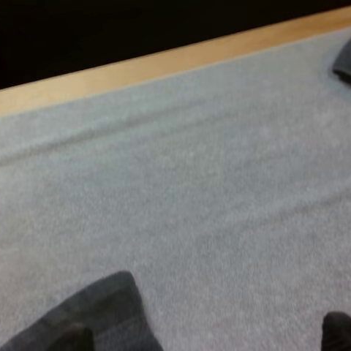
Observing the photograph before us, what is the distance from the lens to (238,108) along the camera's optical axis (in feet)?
1.452

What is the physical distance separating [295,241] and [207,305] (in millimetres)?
90

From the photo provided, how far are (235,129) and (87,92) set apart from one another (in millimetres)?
157

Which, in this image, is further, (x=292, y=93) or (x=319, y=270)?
(x=292, y=93)

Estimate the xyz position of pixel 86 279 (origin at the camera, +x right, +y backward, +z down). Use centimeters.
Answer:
(-7.1, -35.6, 8.3)

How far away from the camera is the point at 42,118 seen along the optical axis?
0.446 m

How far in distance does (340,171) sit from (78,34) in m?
0.584

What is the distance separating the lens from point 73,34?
819 millimetres

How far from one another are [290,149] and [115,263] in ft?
0.618

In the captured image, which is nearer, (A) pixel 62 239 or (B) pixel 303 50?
(A) pixel 62 239

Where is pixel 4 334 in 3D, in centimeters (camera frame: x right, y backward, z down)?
(-12.8, -33.7, 11.9)

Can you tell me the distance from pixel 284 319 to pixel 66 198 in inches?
8.25

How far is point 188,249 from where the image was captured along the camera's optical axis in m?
0.365

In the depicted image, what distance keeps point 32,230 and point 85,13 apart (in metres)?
0.536

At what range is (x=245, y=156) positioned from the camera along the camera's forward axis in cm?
41.1

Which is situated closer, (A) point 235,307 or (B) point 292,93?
(A) point 235,307

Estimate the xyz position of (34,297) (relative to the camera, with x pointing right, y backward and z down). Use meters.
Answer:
(-0.110, -0.351, 0.095)

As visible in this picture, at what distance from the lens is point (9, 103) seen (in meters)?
0.463

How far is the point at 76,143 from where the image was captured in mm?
428

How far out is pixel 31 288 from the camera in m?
0.356

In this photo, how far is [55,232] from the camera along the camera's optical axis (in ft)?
1.247
